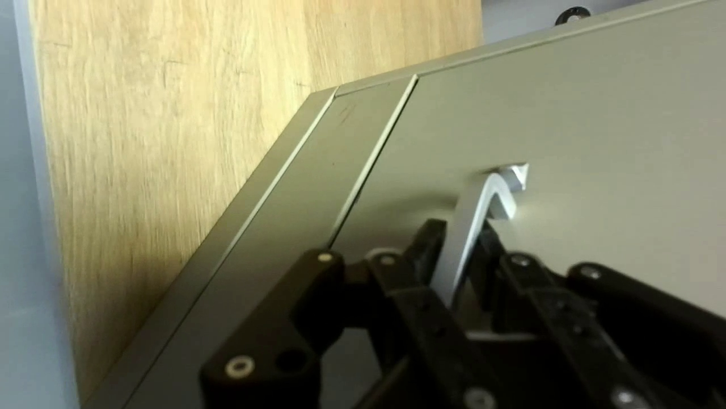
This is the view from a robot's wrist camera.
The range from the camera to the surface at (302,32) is 39.9 cm.
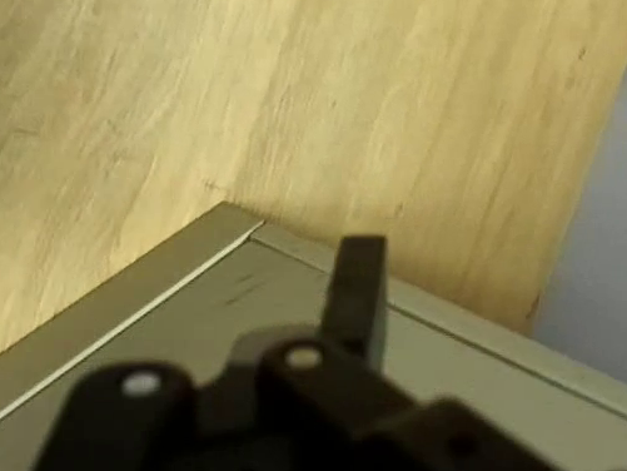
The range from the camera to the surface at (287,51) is 55.2 cm.
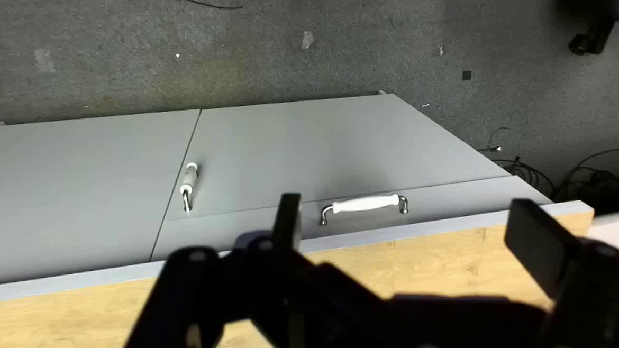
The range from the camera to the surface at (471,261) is 54.0 cm.
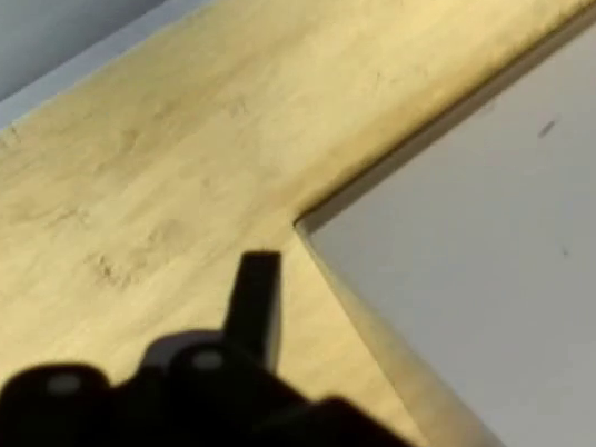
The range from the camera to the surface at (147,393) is 11.7 cm.
